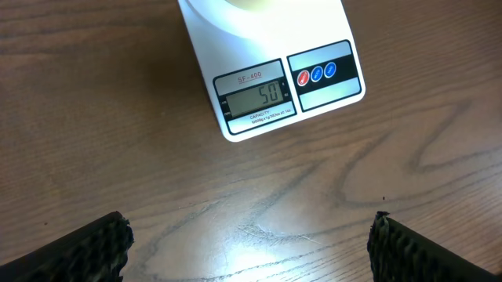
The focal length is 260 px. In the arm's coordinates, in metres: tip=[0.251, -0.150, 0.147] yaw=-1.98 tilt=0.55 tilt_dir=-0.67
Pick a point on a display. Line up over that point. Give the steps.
Display: at (262, 96)
Going straight down, the gripper lands at: (226, 187)
Offset right in the picture: about 0.031 m
Offset up in the picture: about 0.087 m
Picture right, in the arm's axes = (cos(yaw), sin(yaw)) = (cos(-1.98), sin(-1.98)) = (-0.398, -0.917)
Picture up, in the arm's axes = (-sin(yaw), cos(yaw)) = (0.917, -0.398)
Move = offset right * picture right + offset up * picture up = 0.031 * (-0.398, -0.917) + 0.087 * (0.917, -0.398) = (0.067, -0.063) m
Goal = tip + move = (0.251, -0.150) + (0.067, -0.063) = (0.318, -0.213) m
Length of the move = sqrt(0.067^2 + (-0.063)^2) = 0.092 m
Already lined up (within 0.02 m)? 0.092 >= 0.02, so no
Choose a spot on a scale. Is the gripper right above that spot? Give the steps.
Scale: at (274, 46)
Going straight down, the gripper lands at: (226, 187)
Offset right in the picture: about 0.042 m
Offset up in the picture: about 0.133 m
Picture right, in the arm's axes = (cos(yaw), sin(yaw)) = (cos(-1.98), sin(-1.98)) = (-0.398, -0.917)
Picture up, in the arm's axes = (-sin(yaw), cos(yaw)) = (0.917, -0.398)
Move = offset right * picture right + offset up * picture up = 0.042 * (-0.398, -0.917) + 0.133 * (0.917, -0.398) = (0.105, -0.091) m
Goal = tip + move = (0.251, -0.150) + (0.105, -0.091) = (0.356, -0.241) m
Length of the move = sqrt(0.105^2 + (-0.091)^2) = 0.139 m
Lined up (within 0.02 m)? 0.139 >= 0.02, so no
